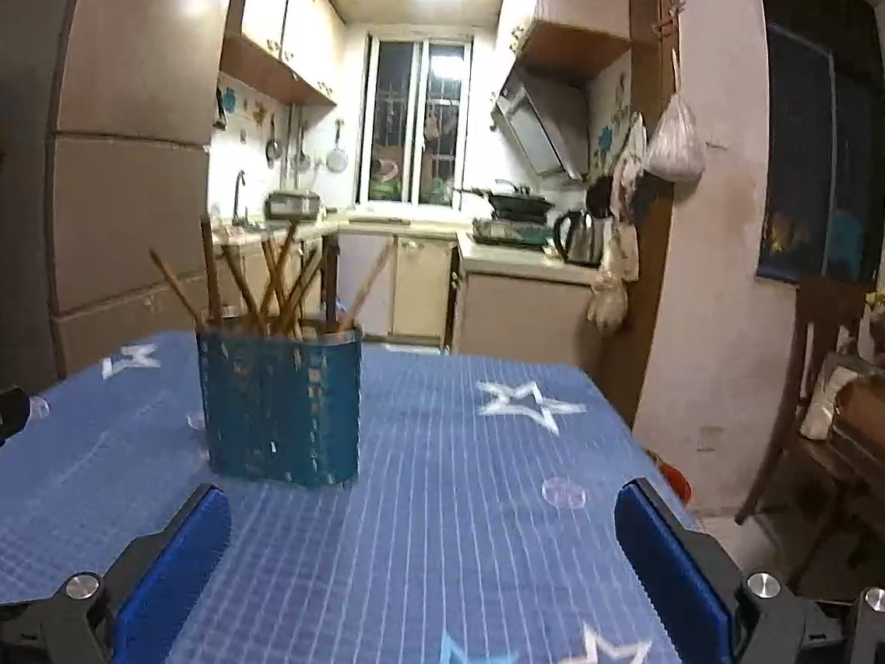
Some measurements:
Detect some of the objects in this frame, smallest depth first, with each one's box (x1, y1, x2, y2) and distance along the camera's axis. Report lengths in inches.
- blue plastic basket: [197, 325, 362, 487]; 15.3 in
- white plastic bag: [644, 52, 705, 183]; 44.5 in
- wooden chair: [736, 278, 869, 589]; 49.7 in
- white plastic bag: [587, 220, 639, 336]; 56.0 in
- electric kettle: [553, 209, 610, 268]; 66.6 in
- range hood: [492, 67, 589, 181]; 78.5 in
- black frying pan: [459, 188, 553, 223]; 84.4 in

